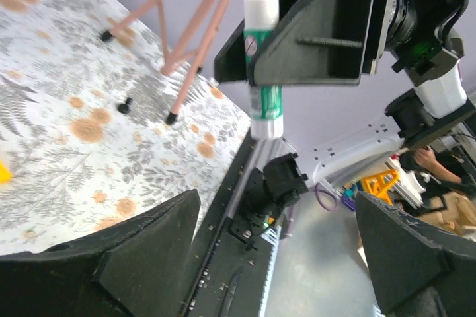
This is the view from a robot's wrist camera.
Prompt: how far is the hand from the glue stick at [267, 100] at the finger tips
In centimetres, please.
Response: ~5.3 centimetres

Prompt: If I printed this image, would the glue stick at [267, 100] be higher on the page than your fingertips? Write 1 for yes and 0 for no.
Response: 1

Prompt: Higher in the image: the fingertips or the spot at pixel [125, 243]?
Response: the fingertips

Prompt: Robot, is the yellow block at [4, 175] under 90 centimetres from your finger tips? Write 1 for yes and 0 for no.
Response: 1

